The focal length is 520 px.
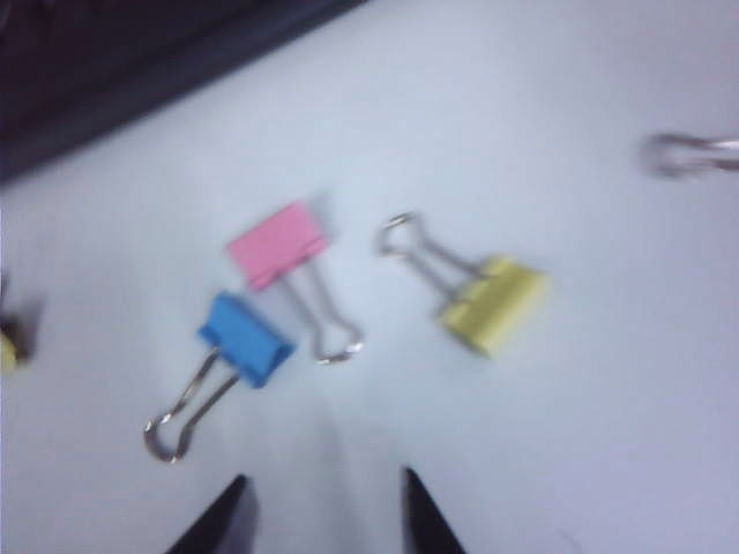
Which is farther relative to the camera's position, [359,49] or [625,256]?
[359,49]

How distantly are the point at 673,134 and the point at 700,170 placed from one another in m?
0.013

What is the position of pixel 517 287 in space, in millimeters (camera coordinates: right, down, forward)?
(38, 3, 142)

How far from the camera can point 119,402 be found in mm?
158

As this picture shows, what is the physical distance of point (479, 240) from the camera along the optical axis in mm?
153

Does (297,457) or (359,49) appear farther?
(359,49)

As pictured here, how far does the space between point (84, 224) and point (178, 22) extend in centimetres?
7.4

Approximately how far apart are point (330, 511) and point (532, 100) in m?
0.133

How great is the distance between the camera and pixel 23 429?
0.161m

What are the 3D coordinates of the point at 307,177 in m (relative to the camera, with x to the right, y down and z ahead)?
(-0.023, -0.033, 0.169)

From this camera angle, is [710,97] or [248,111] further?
[248,111]

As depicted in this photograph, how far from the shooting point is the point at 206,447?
0.150 meters

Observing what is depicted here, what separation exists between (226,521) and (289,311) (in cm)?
7.9

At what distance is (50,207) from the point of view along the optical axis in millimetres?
183

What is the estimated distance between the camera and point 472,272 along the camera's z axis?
0.150 metres

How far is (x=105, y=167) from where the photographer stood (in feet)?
0.603

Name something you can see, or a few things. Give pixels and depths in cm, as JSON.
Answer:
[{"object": "yellow clip", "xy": [498, 304], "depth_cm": 14.2}]

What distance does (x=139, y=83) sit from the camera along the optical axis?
17.5 cm
